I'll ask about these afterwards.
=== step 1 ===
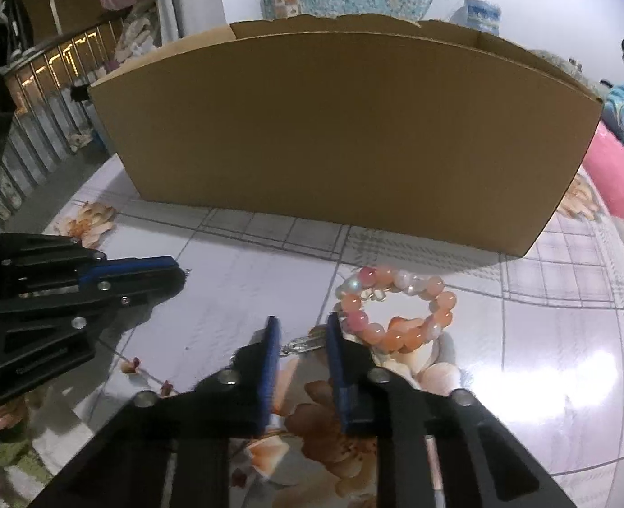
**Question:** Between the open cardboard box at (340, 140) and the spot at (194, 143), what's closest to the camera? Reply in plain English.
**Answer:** The open cardboard box at (340, 140) is nearer the lens.

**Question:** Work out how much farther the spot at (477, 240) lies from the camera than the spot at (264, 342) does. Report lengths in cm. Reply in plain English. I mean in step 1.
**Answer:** 4.6 cm behind.

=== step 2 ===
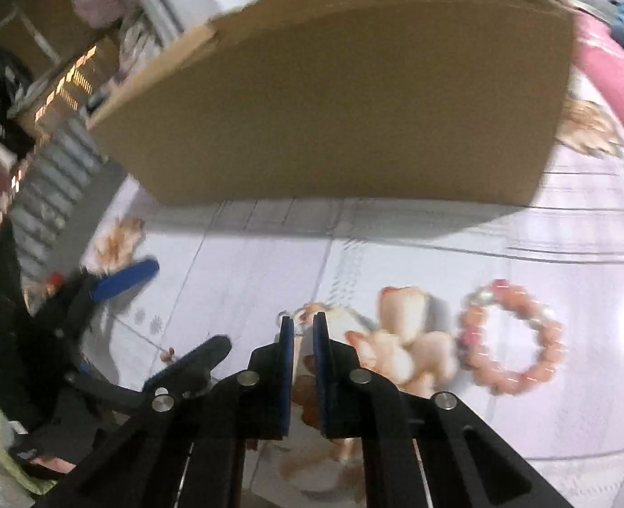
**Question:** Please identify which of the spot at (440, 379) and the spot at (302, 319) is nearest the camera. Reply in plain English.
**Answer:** Pretty sure it's the spot at (440, 379).

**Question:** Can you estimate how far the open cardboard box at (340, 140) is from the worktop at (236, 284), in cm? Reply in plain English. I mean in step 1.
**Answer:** Somewhere around 9.3 cm.

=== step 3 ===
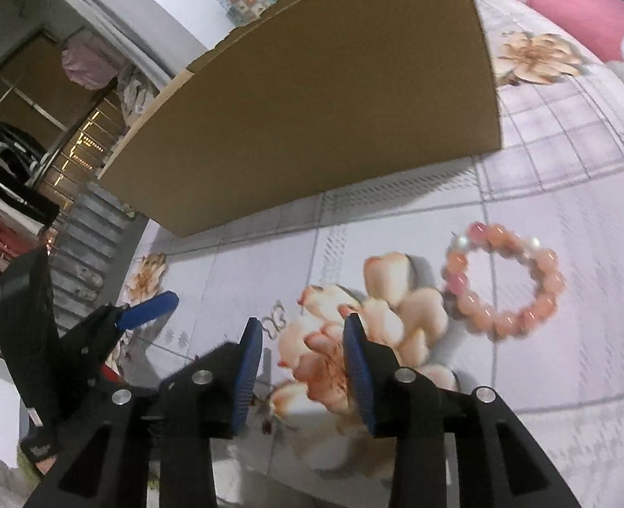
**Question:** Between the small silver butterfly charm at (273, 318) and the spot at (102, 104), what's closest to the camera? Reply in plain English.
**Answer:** The small silver butterfly charm at (273, 318), it seems.

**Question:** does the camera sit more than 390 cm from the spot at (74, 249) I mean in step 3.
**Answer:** No.

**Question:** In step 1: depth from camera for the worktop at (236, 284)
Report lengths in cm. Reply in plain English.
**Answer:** About 14.9 cm.

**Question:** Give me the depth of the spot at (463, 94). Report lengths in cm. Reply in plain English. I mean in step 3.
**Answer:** Approximately 9.3 cm.

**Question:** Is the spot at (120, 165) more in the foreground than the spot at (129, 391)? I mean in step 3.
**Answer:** No.

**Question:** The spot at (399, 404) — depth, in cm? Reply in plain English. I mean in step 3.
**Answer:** I'd estimate 6.7 cm.

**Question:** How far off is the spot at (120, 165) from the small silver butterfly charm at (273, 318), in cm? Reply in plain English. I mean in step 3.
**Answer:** approx 15.5 cm

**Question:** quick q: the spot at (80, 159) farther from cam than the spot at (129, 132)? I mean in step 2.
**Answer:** Yes.

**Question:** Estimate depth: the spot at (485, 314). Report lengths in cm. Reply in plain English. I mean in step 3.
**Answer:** Roughly 9.1 cm.

